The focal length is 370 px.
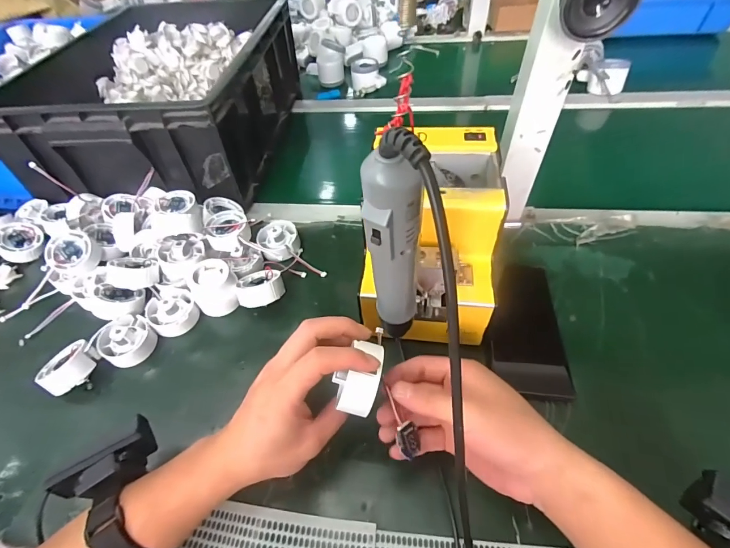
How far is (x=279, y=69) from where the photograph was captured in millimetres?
695

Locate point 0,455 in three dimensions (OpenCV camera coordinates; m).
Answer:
(-0.351, 0.175, 0.342)

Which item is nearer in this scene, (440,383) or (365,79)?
(440,383)

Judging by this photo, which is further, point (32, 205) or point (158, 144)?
point (32, 205)

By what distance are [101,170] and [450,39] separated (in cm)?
87.1

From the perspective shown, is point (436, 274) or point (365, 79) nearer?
point (436, 274)

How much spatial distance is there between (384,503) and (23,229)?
60.4 cm

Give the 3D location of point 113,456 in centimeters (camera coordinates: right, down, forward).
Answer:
(-19.1, 13.8, 27.3)

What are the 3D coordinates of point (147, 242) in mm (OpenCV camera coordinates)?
(-281, -41, 467)

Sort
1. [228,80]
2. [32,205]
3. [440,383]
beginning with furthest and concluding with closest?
[32,205], [228,80], [440,383]

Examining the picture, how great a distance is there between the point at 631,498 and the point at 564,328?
186mm

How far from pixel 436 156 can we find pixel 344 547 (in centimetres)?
35.8

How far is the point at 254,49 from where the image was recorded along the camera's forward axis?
0.558 metres

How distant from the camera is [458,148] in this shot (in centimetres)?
38.1

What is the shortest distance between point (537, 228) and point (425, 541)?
37.3 centimetres

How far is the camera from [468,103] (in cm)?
74.0

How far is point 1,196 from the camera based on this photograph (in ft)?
1.878

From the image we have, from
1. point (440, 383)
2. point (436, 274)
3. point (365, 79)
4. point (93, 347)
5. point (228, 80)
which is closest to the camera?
point (440, 383)

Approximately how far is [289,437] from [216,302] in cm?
21.5

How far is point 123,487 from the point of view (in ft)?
0.892

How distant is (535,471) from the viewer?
247mm

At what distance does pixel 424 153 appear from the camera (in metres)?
0.156

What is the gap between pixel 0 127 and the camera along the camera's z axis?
491mm
